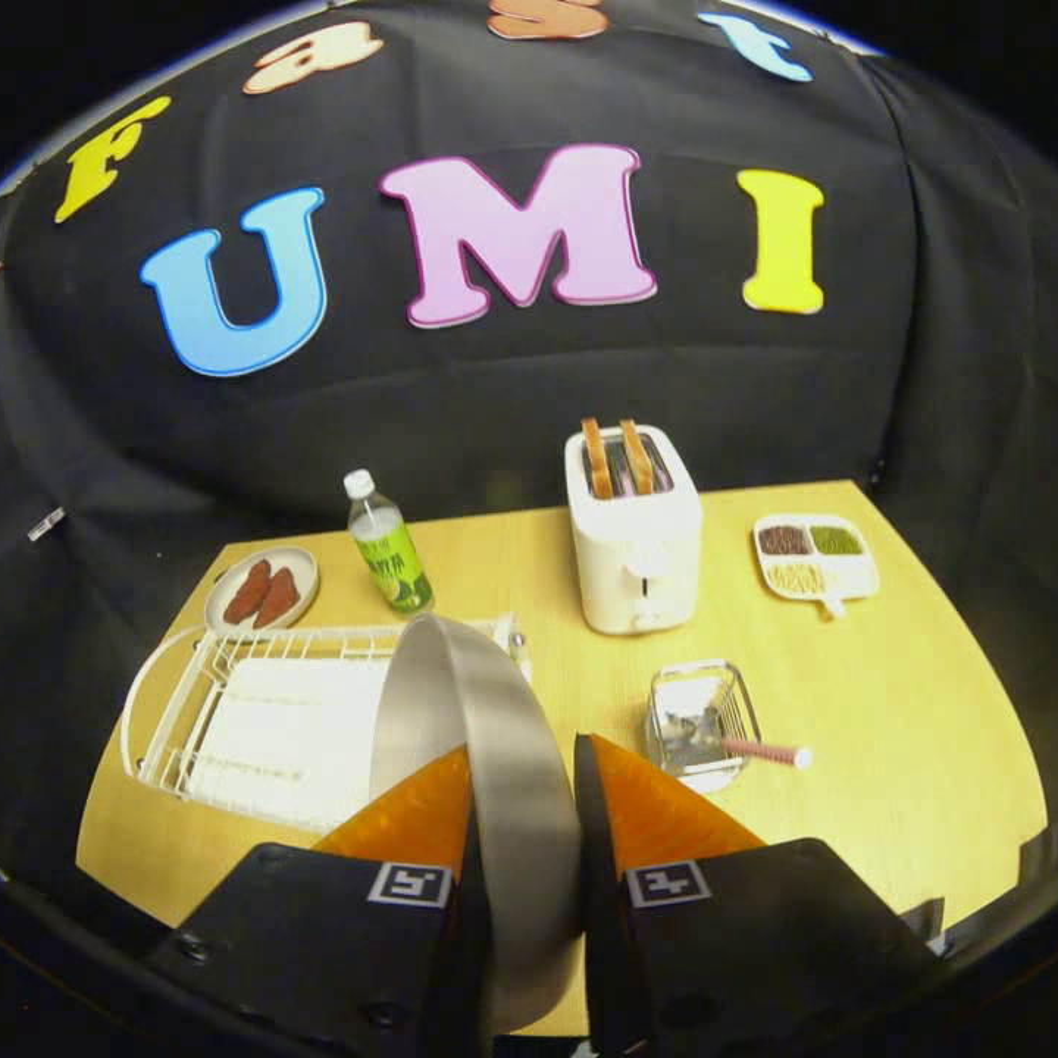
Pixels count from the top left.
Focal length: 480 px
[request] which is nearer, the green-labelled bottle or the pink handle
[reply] the pink handle
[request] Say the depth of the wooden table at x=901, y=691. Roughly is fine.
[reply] 36 centimetres
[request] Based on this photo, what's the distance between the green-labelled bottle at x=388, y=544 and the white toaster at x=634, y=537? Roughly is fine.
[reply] 25 centimetres
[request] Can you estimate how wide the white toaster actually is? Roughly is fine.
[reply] 12 centimetres
